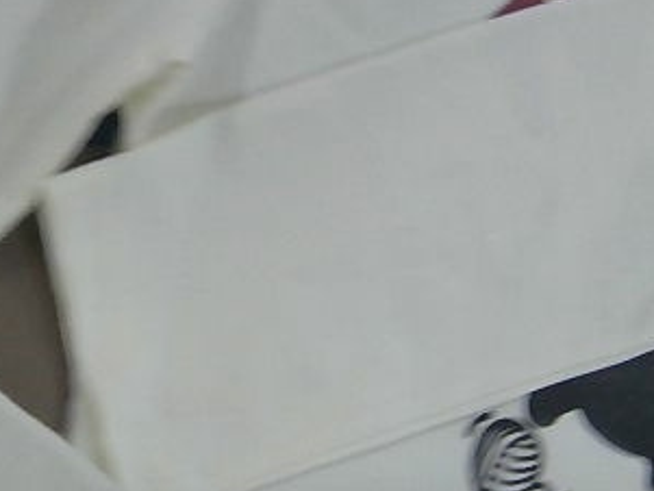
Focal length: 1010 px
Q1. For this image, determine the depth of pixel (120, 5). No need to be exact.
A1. about 28 centimeters

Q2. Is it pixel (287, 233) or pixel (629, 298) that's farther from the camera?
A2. pixel (629, 298)

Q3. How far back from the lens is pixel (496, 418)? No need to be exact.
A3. about 35 centimeters

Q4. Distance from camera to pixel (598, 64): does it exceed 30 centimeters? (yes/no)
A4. yes

